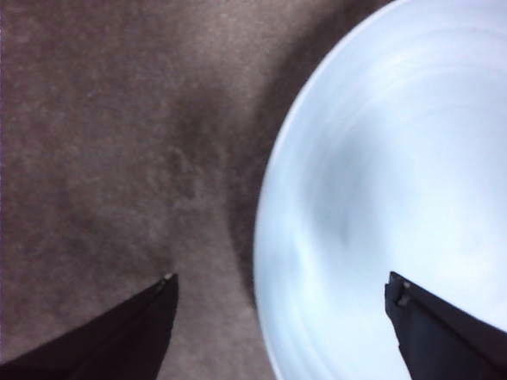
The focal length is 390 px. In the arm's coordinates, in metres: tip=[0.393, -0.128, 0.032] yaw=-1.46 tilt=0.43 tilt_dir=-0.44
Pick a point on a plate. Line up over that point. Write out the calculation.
Plate: at (409, 168)
Going straight down, the gripper lands at: (272, 278)
Offset right in the image: about 0.057 m
Offset up in the image: about 0.042 m
Image right, in the arm's axes = (cos(yaw), sin(yaw)) = (cos(-1.46), sin(-1.46)) = (0.111, -0.994)
Image up, in the arm's axes = (-sin(yaw), cos(yaw)) = (0.994, 0.111)
Move = offset right * image right + offset up * image up = 0.057 * (0.111, -0.994) + 0.042 * (0.994, 0.111) = (0.048, -0.052) m
New position = tip + move = (0.393, -0.128) + (0.048, -0.052) = (0.441, -0.180) m
Distance to move = sqrt(0.048^2 + (-0.052)^2) = 0.071 m
Lined up before moving (within 0.02 m)? 0.071 >= 0.02, so no
